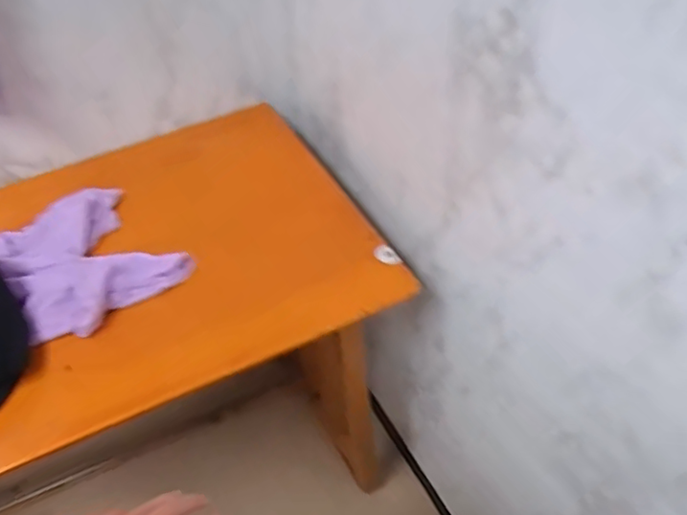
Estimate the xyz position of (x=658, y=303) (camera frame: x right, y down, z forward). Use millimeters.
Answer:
(311, 49, 629)

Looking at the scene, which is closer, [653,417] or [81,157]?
[653,417]

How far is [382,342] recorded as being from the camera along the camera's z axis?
1.400m

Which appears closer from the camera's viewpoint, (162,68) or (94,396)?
(94,396)

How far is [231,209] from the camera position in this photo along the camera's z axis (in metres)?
1.062

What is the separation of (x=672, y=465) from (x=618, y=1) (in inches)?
19.22

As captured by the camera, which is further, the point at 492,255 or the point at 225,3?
the point at 225,3

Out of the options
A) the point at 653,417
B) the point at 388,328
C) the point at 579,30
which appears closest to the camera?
the point at 579,30

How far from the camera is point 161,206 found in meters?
1.054

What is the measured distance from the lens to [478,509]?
4.210 ft

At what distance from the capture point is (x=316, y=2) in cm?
109.3

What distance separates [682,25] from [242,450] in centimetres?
125.9

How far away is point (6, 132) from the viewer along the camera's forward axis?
40.30 inches

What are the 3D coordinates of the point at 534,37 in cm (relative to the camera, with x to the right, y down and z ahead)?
(19.2, -22.2, 65.6)

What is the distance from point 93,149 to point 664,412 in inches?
41.07

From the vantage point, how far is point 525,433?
92.8 centimetres

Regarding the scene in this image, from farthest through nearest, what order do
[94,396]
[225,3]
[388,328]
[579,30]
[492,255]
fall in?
1. [388,328]
2. [225,3]
3. [492,255]
4. [94,396]
5. [579,30]

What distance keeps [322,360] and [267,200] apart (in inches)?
19.81

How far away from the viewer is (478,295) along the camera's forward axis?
933mm

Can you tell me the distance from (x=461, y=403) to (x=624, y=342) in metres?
0.441

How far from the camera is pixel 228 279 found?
0.940 m

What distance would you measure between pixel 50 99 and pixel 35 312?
428mm

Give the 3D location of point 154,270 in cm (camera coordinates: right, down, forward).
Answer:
(-29.5, 2.1, 92.0)
